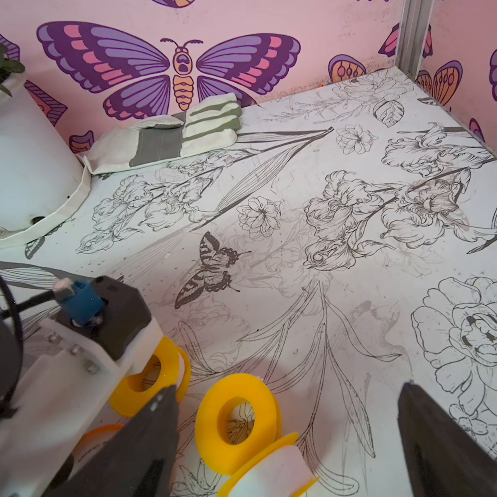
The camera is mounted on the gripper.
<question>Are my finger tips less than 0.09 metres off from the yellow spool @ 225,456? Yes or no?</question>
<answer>no</answer>
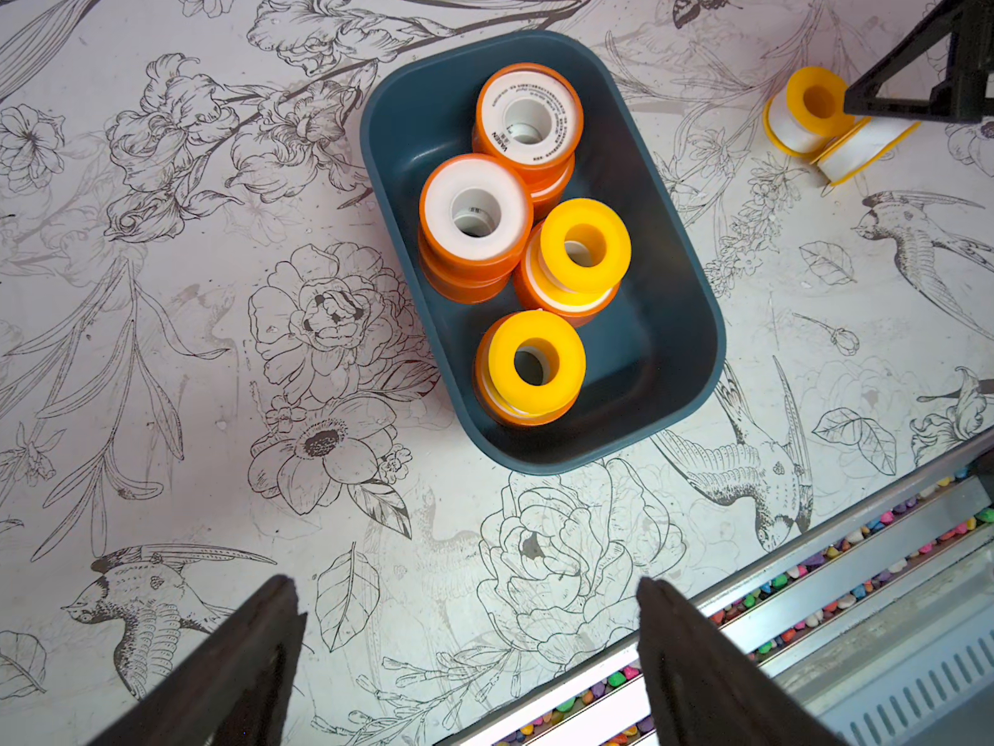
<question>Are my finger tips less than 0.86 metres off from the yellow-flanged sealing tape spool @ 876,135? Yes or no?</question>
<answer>yes</answer>
